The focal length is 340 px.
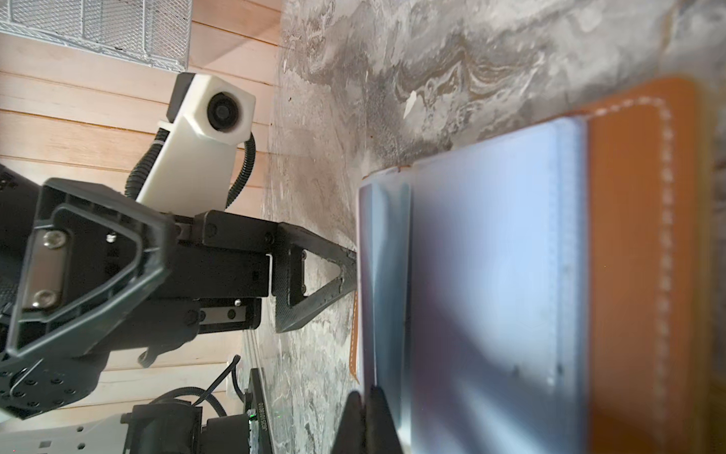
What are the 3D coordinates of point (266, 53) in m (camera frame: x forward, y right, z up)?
(0.615, -0.178, 0.299)

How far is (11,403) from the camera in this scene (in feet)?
0.755

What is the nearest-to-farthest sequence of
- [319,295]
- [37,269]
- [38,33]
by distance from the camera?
[37,269] < [319,295] < [38,33]

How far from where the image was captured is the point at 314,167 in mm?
305

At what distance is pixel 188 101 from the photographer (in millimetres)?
189

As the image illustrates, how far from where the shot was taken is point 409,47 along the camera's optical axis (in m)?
0.163

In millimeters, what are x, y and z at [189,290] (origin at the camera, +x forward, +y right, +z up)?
(189, -96, -32)

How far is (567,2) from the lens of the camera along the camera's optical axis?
0.289ft

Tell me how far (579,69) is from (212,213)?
0.182 meters

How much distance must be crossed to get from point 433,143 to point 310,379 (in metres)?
0.209

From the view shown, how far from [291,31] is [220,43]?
8.44 inches

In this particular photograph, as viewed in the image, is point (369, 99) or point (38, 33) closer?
point (369, 99)

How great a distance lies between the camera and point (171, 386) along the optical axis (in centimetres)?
71.0

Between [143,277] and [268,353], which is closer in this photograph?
[143,277]

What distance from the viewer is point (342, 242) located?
9.00 inches

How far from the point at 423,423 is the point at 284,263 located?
0.136 m

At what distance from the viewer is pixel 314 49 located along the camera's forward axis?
1.076 ft

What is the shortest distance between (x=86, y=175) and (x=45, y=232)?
560 millimetres

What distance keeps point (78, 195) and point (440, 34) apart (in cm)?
15.3

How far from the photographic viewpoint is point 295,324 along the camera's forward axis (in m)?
0.210

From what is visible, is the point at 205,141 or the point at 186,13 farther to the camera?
the point at 186,13

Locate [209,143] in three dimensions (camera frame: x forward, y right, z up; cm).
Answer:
(20.2, -9.2, 4.7)

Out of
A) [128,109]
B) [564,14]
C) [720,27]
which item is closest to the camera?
[720,27]
